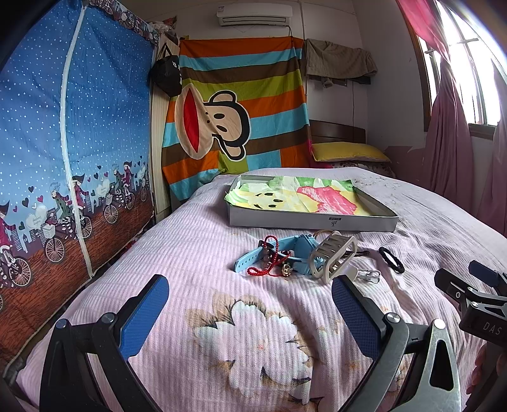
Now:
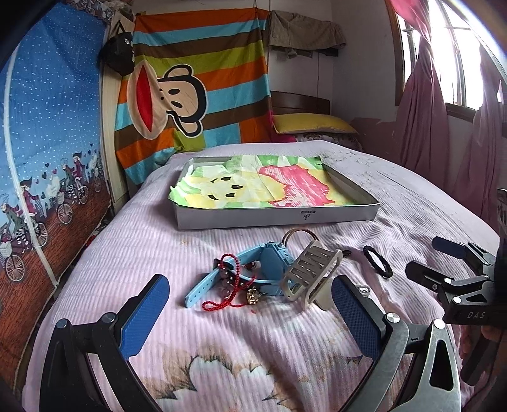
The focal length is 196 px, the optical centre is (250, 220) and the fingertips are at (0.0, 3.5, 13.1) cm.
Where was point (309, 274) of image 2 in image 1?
[330, 251]
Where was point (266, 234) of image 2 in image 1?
[299, 234]
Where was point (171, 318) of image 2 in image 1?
[223, 275]
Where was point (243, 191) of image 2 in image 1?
[283, 204]
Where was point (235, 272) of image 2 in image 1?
[274, 250]
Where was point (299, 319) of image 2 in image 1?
[321, 288]
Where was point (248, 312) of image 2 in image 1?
[282, 279]
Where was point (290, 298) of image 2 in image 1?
[315, 275]
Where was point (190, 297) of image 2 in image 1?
[240, 262]
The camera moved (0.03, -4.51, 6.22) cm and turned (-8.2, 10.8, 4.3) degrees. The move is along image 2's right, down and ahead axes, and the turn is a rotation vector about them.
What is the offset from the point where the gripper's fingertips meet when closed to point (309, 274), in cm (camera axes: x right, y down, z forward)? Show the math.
Match in image 1: (330, 251)
Lens distortion: small
Corrected for the turn = (330, 251) rotated by (8.2, -10.8, -4.3) degrees = (290, 217)
Parallax in y = 217 − 274 = -57 px
Pixels from centre = 217 − 220 = -3 px
Depth = (focal length × move down − pixels from centre × move ahead) ÷ parallax = (196 × (-4.51) − (-3) × 6.22) ÷ (-57) = (-883.96 − (-18.66)) ÷ (-57) = -865.3 ÷ (-57) = 15.2 cm
Right of the camera ≈ 4.9 cm
Down from the camera ≈ 4.4 cm
From the fingertips = (right, down, depth) − fingertips = (4.9, 4.4, 15.2) − (0.0, 3.5, 13.1) = (4.9, 0.9, 2.1) cm
Between the fingers? no
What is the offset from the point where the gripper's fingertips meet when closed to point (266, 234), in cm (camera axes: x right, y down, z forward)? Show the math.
Match in image 1: (299, 234)
Lens distortion: small
Corrected for the turn = (299, 234) rotated by (8.2, -10.8, -4.3) degrees = (261, 204)
Parallax in y = 204 − 234 = -30 px
Pixels from centre = 204 − 220 = -16 px
Depth = (focal length × move down − pixels from centre × move ahead) ÷ parallax = (196 × (-4.51) − (-16) × 6.22) ÷ (-30) = (-883.96 − (-99.52)) ÷ (-30) = -784.44 ÷ (-30) = 26.1 cm
Right of the camera = (x − centre x) × depth ÷ focal length = (266 − 250) × 26.1 ÷ 196 = 2.1 cm
Down from the camera = (y − centre y) × depth ÷ focal length = (234 − 220) × 26.1 ÷ 196 = 1.9 cm
From the fingertips = (right, down, depth) − fingertips = (2.1, 1.9, 26.1) − (0.0, 3.5, 13.1) = (2.1, -1.6, 13.0) cm
Between the fingers? no
